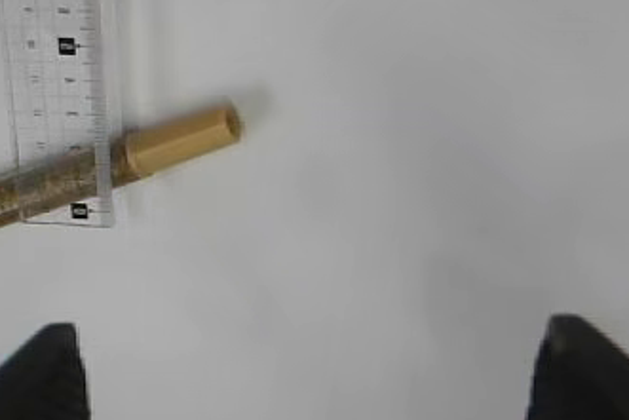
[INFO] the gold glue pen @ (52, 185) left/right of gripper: Left
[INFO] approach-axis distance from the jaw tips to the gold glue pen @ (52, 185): 15.4 cm
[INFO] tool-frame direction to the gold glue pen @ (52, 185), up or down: Down
